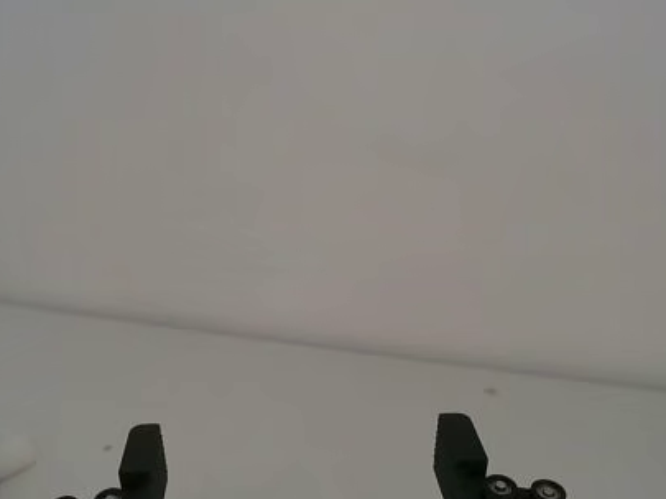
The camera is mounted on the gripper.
Camera distance of pixel 125,312 in m? Answer in JSON. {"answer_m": 0.538}
How far is pixel 125,312 located from pixel 349,466 in m? Answer in JSON. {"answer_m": 0.260}
Find out if pixel 610,280 is farther than 0.4 m from the camera
Answer in JSON. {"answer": true}
Is pixel 569,43 nearer the camera than pixel 109,297, or is it the reverse? Answer in JSON. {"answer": "pixel 569,43"}
Tell me how far it is between pixel 569,43 and pixel 610,280. (in m) Answer in JSON. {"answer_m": 0.174}
